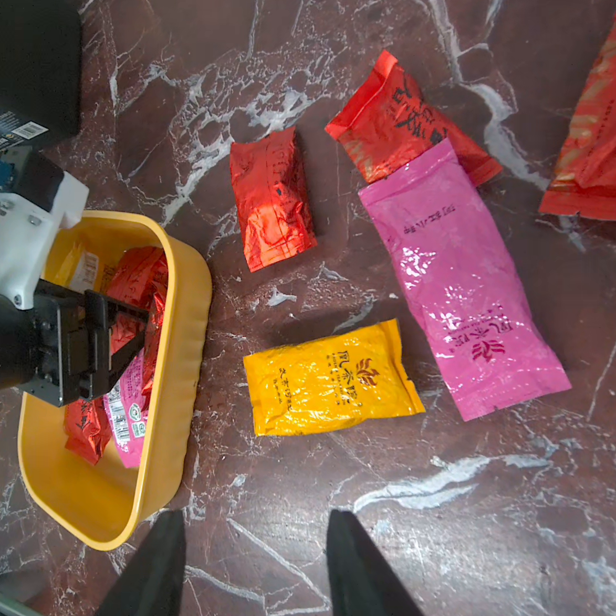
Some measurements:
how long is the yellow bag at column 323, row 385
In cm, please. Looks like 10.3 centimetres.
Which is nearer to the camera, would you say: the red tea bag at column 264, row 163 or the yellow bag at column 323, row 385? Going with the yellow bag.
